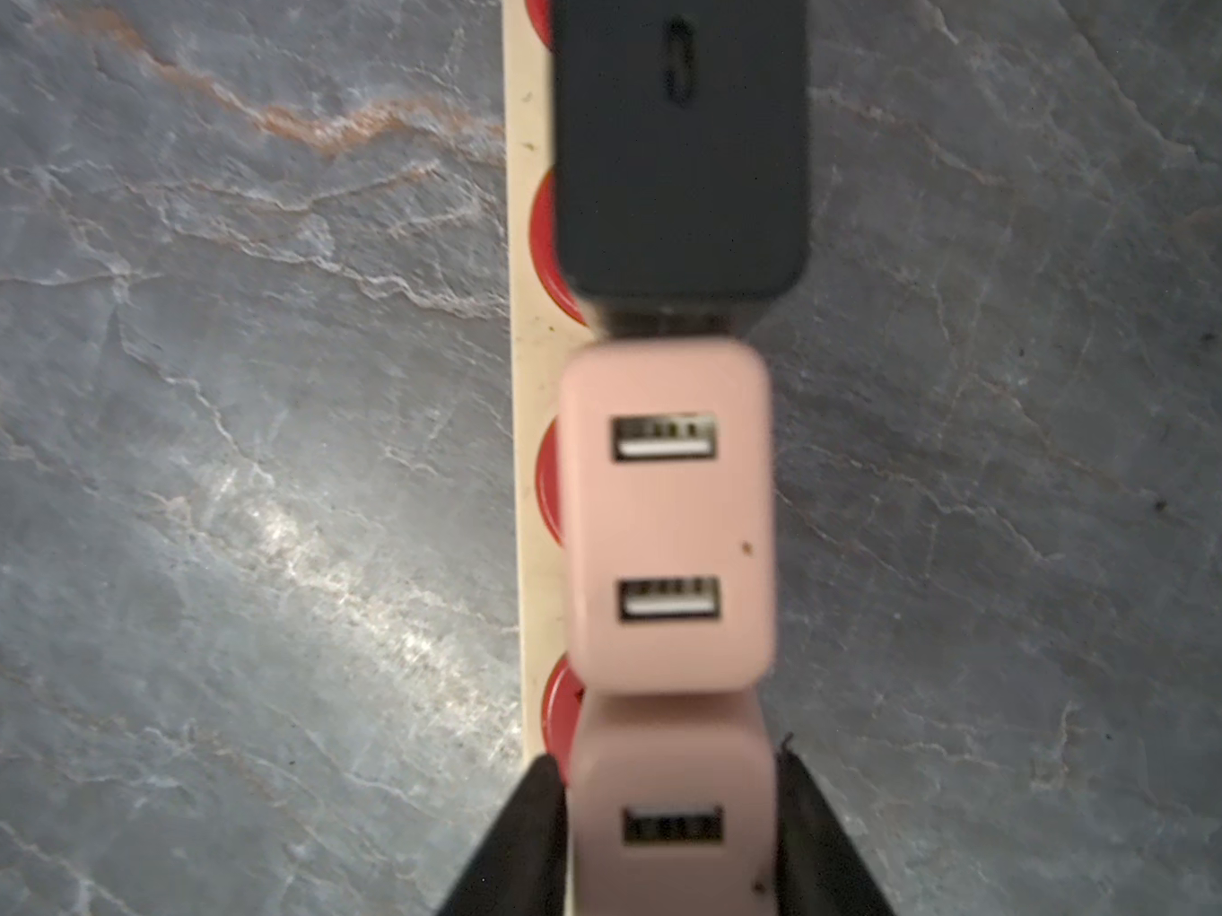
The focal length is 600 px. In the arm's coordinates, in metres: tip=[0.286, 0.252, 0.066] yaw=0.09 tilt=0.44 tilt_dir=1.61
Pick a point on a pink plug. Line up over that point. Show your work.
Pink plug: at (672, 870)
Spot straight below the gripper: (661, 798)
Gap right in the image: about 0.001 m
Gap up in the image: about 0.002 m
Image right, in the arm's axes = (cos(yaw), sin(yaw)) = (cos(0.09), sin(0.09)) = (0.996, 0.090)
Image up, in the arm's axes = (-sin(yaw), cos(yaw)) = (-0.090, 0.996)
Move = gap right * image right + gap up * image up = 0.001 * (0.996, 0.090) + 0.002 * (-0.090, 0.996) = (0.001, 0.002) m
New position = tip + move = (0.286, 0.252) + (0.001, 0.002) = (0.287, 0.254) m
Length of the move = sqrt(0.001^2 + 0.002^2) = 0.002 m
Lined up before moving (within 0.02 m)? 0.002 < 0.02, so yes
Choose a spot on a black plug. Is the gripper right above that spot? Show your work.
Black plug: at (680, 105)
Spot straight below the gripper: (661, 798)
Gap right in the image: about 0.001 m
Gap up in the image: about 0.087 m
Image right, in the arm's axes = (cos(yaw), sin(yaw)) = (cos(0.09), sin(0.09)) = (0.996, 0.090)
Image up, in the arm's axes = (-sin(yaw), cos(yaw)) = (-0.090, 0.996)
Move = gap right * image right + gap up * image up = 0.001 * (0.996, 0.090) + 0.087 * (-0.090, 0.996) = (-0.007, 0.087) m
New position = tip + move = (0.286, 0.252) + (-0.007, 0.087) = (0.279, 0.339) m
Length of the move = sqrt((-0.007)^2 + 0.087^2) = 0.087 m
Lined up (within 0.02 m)? 0.087 >= 0.02, so no
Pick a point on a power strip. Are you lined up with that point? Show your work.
Power strip: at (533, 367)
Spot straight below the gripper: (661, 798)
Gap right in the image: about -0.027 m
Gap up in the image: about 0.067 m
Image right, in the arm's axes = (cos(yaw), sin(yaw)) = (cos(0.09), sin(0.09)) = (0.996, 0.090)
Image up, in the arm's axes = (-sin(yaw), cos(yaw)) = (-0.090, 0.996)
Move = gap right * image right + gap up * image up = -0.027 * (0.996, 0.090) + 0.067 * (-0.090, 0.996) = (-0.033, 0.064) m
New position = tip + move = (0.286, 0.252) + (-0.033, 0.064) = (0.253, 0.316) m
Length of the move = sqrt((-0.033)^2 + 0.064^2) = 0.072 m
Lined up (within 0.02 m)? 0.072 >= 0.02, so no
